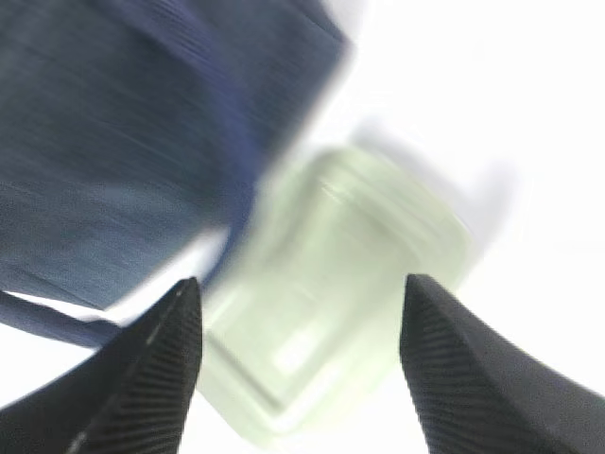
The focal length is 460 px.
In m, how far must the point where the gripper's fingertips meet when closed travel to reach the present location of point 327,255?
0.128

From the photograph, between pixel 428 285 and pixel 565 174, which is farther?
pixel 565 174

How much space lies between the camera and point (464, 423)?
81 mm

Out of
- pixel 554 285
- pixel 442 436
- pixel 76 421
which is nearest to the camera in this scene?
pixel 76 421

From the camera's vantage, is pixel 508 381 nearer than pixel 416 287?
Yes

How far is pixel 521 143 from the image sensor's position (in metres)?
0.251

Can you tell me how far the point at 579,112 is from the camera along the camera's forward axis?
0.810 feet

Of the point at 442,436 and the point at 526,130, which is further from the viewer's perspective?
the point at 526,130

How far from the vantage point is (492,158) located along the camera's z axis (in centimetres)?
25.5

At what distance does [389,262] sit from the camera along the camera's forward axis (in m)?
0.239

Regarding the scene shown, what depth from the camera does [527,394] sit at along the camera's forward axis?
0.069 m

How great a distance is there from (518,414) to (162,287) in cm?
24.3

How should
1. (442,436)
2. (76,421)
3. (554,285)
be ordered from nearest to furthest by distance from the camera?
(76,421) → (442,436) → (554,285)

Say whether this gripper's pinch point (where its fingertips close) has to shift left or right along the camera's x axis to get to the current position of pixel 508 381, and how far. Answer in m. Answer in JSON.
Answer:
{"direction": "right", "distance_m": 0.033}

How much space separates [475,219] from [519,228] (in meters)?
0.022

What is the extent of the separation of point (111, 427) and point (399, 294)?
0.192 m

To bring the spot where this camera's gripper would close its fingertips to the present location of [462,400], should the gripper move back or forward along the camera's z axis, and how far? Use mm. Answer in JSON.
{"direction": "back", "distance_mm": 39}

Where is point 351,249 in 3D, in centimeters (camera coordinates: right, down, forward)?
(2.5, 2.1, 24.4)

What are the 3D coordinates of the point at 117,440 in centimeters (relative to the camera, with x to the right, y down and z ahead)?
(-2.7, 3.3, 6.7)

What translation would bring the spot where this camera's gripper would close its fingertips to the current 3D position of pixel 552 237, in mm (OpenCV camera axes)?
(130, -11, 121)

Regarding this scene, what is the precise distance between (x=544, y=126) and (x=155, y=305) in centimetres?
23.0

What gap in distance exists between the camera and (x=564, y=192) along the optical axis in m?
0.243

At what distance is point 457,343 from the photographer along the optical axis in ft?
0.281

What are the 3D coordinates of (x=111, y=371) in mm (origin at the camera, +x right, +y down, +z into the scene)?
(-32, 26, 76)

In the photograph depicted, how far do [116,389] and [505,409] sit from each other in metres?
0.057

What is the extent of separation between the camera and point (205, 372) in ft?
0.892

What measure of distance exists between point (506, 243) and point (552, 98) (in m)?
0.081
